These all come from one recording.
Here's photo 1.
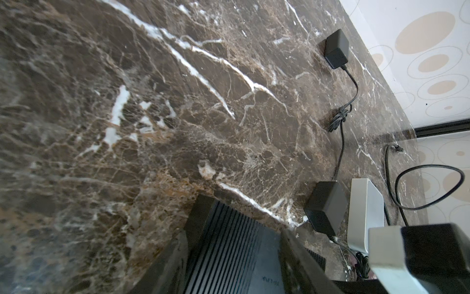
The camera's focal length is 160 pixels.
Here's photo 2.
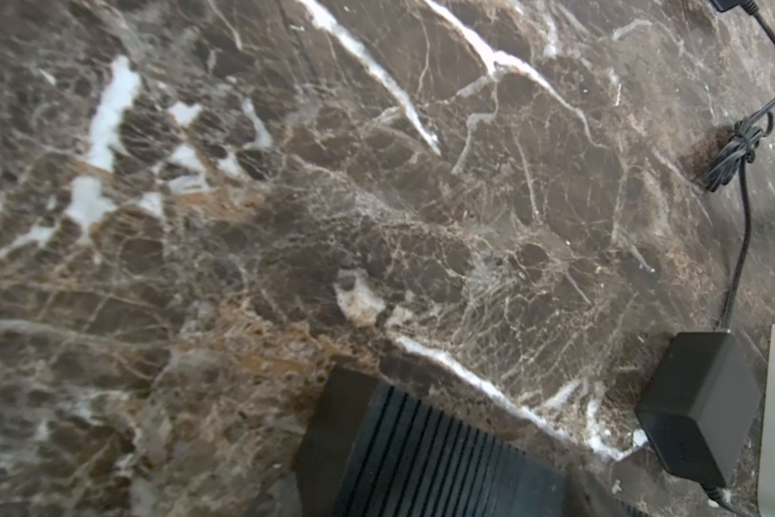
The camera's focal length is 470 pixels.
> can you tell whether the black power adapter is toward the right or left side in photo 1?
Right
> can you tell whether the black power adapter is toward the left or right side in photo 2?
Right
